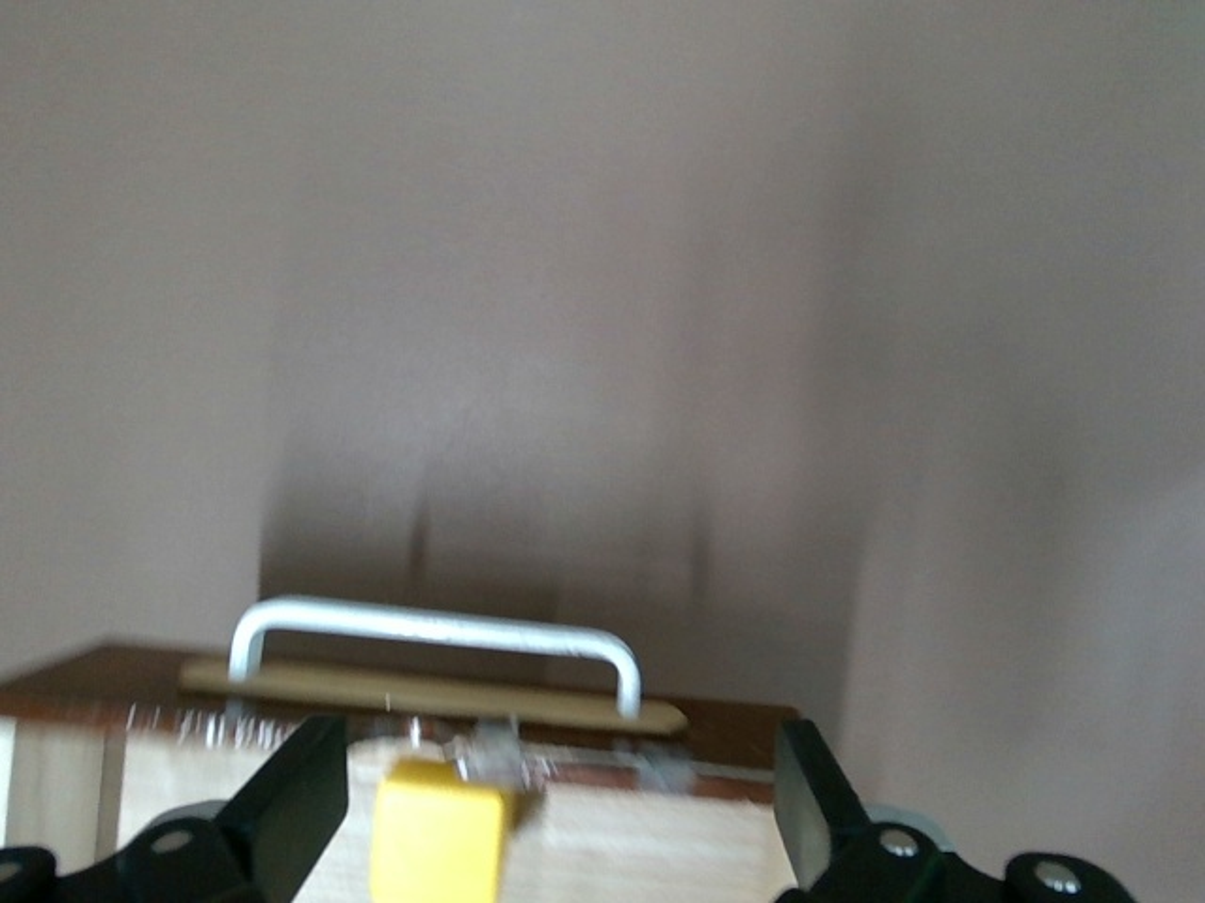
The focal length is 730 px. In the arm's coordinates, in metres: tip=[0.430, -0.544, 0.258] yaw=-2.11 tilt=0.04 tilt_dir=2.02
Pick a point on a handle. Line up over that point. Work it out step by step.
Handle: pixel (287, 612)
Going straight down, the gripper lands at: (601, 509)
Gap right in the image ≈ -0.128 m
Gap up in the image ≈ -0.017 m
Image right, in the arm's axes = (cos(yaw), sin(yaw)) = (cos(-2.11), sin(-2.11)) = (-0.513, -0.858)
Image up, in the arm's axes = (-sin(yaw), cos(yaw)) = (0.858, -0.513)
Move = gap right × image right + gap up × image up = -0.128 × (-0.513, -0.858) + (-0.017) × (0.858, -0.513) = (0.051, 0.119) m
Target = tip + move = (0.430, -0.544) + (0.051, 0.119) = (0.481, -0.425) m
Distance to move = √(0.051² + 0.119²) = 0.129 m
Lined up before moving (within 0.02 m)? 0.129 ≥ 0.02, so no
